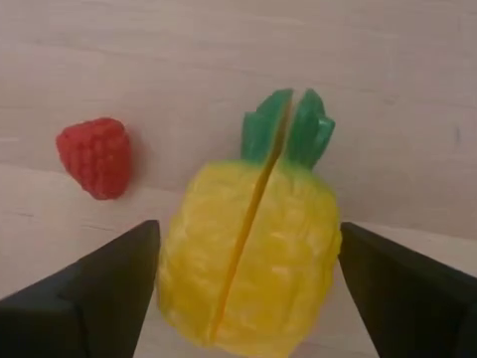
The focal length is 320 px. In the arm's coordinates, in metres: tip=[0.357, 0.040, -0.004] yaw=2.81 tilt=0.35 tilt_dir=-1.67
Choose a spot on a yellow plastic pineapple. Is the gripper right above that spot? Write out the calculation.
Yellow plastic pineapple: at (249, 254)
Spot straight below the gripper: (254, 232)
Error right in the picture ~ -0.002 m
Error up in the picture ~ -0.001 m
Picture right, in the arm's axes = (cos(yaw), sin(yaw)) = (cos(2.81), sin(2.81)) = (-0.946, 0.326)
Picture up, in the arm's axes = (-sin(yaw), cos(yaw)) = (-0.326, -0.946)
Move = error right * picture right + error up * picture up = -0.002 * (-0.946, 0.326) + (-0.001) * (-0.326, -0.946) = (0.002, 0.000) m
Target = tip + move = (0.357, 0.040) + (0.002, 0.000) = (0.359, 0.040) m
Length of the move = sqrt(0.002**2 + 0.000**2) = 0.002 m
Lined up (within 0.02 m)? 0.002 < 0.02, so yes
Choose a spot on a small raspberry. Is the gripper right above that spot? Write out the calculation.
Small raspberry: at (95, 156)
Spot straight below the gripper: (254, 232)
Error right in the picture ~ -0.052 m
Error up in the picture ~ 0.025 m
Picture right, in the arm's axes = (cos(yaw), sin(yaw)) = (cos(2.81), sin(2.81)) = (-0.946, 0.326)
Picture up, in the arm's axes = (-sin(yaw), cos(yaw)) = (-0.326, -0.946)
Move = error right * picture right + error up * picture up = -0.052 * (-0.946, 0.326) + 0.025 * (-0.326, -0.946) = (0.041, -0.041) m
Target = tip + move = (0.357, 0.040) + (0.041, -0.041) = (0.398, -0.001) m
Length of the move = sqrt(0.041**2 + (-0.041)**2) = 0.058 m
Lined up (within 0.02 m)? 0.058 >= 0.02, so no
